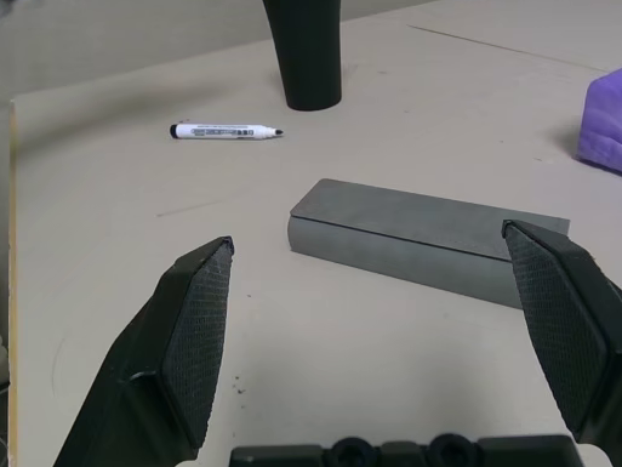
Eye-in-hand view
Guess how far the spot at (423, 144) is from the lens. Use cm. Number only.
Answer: 41.0
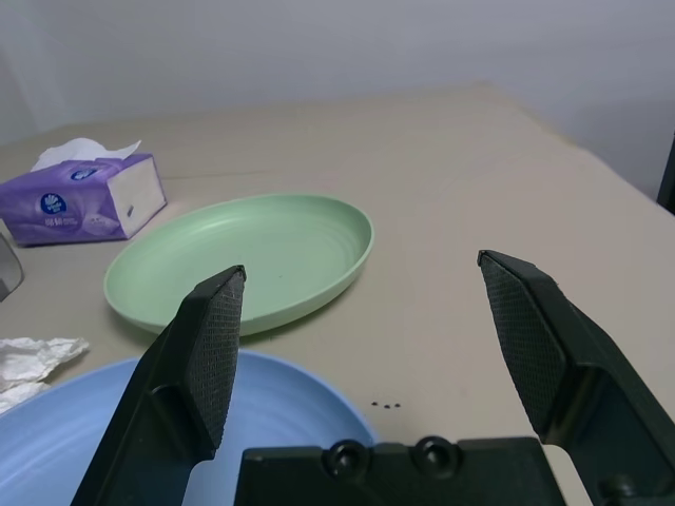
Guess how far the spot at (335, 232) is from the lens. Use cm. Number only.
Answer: 34.8
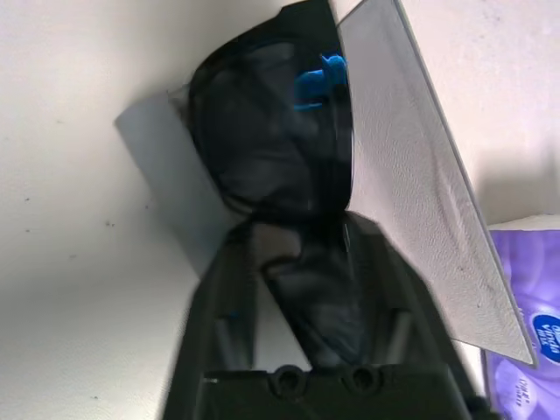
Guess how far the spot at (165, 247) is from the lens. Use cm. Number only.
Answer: 15.2
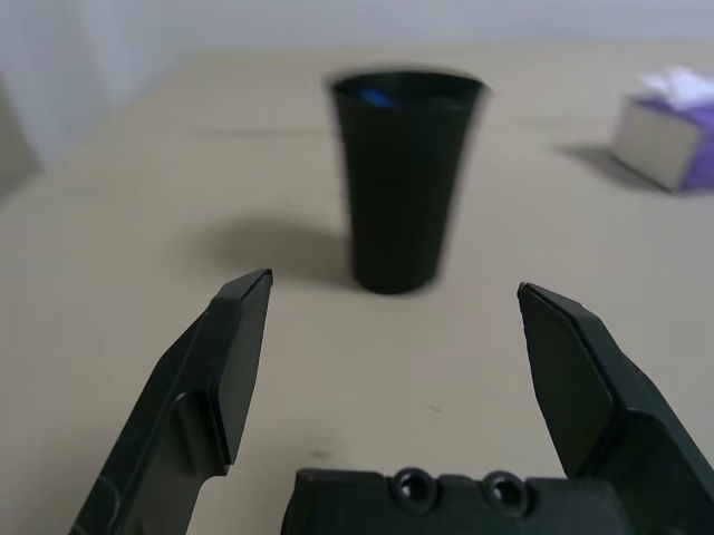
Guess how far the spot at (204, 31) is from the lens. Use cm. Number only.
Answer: 84.0
